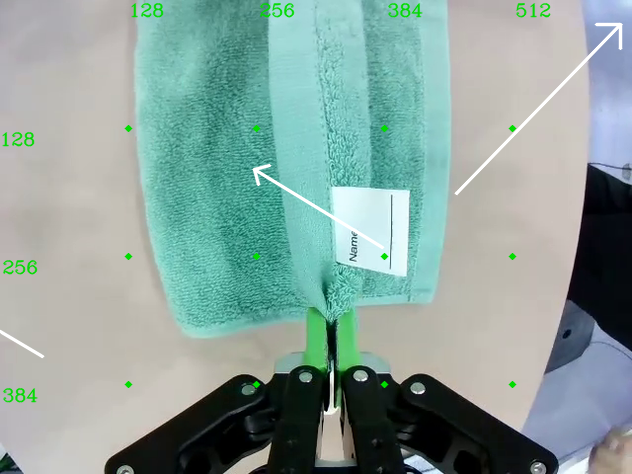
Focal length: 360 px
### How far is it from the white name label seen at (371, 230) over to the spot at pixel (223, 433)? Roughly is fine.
about 0.09m

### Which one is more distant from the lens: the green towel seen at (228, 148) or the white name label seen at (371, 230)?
the green towel

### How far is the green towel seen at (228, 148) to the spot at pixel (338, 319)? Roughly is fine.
about 0.10m

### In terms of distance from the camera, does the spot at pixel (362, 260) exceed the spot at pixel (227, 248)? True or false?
false

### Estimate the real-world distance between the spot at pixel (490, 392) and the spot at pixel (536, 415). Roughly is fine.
about 1.95m

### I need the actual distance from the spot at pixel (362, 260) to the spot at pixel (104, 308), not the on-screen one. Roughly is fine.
about 0.18m

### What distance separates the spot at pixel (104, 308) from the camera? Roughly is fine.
about 0.21m

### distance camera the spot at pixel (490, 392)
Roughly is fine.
about 0.27m

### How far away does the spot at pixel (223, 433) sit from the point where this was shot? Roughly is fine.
about 0.10m

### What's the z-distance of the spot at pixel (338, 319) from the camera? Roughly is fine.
about 0.14m

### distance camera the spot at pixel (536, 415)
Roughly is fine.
about 1.63m

